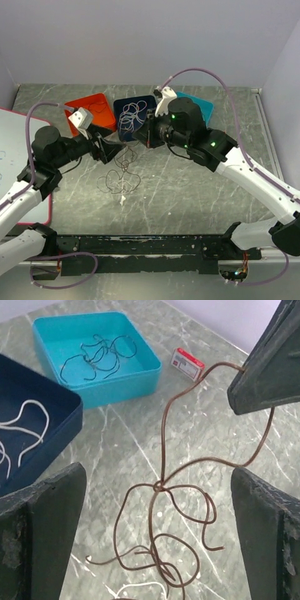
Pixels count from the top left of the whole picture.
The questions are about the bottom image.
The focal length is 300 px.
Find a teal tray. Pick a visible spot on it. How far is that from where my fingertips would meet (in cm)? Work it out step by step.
Where the fingertips would meet: at (157, 470), depth ≈ 14.9 cm
Teal tray: at (119, 385), depth ≈ 50.4 cm
Forward = object depth - fingertip depth = 50.4 - 14.9 = 35.5 cm
Right of the fingertips ≈ -7.8 cm
Down from the fingertips ≈ -10.2 cm
Straight-line distance = √(forward² + right² + down²) = √(35.5² + (-7.8)² + (-10.2)²) = 37.8 cm
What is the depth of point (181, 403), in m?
0.576
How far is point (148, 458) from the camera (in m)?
0.479
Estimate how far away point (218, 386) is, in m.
0.633
